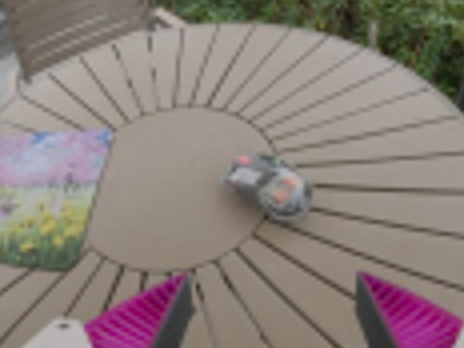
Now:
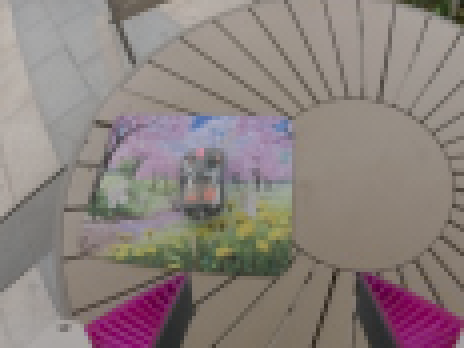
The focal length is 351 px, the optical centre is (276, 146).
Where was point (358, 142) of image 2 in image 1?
[173, 144]
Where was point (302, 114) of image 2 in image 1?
[125, 125]
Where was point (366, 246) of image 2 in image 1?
[157, 243]
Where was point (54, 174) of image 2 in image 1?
out of view
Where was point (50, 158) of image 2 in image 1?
out of view
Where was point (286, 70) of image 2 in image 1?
[125, 90]
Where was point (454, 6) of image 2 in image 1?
[371, 46]
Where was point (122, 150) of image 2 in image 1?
out of view
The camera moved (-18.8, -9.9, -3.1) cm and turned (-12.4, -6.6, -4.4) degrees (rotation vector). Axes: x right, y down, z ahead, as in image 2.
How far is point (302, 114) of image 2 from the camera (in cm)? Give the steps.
Match in image 1: (125, 125)
Lens distortion: too large to triangulate
Depth by eye: about 49.7 cm
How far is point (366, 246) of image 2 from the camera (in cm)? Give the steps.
Match in image 1: (157, 243)
Lens distortion: too large to triangulate
Depth by eye: about 38.6 cm
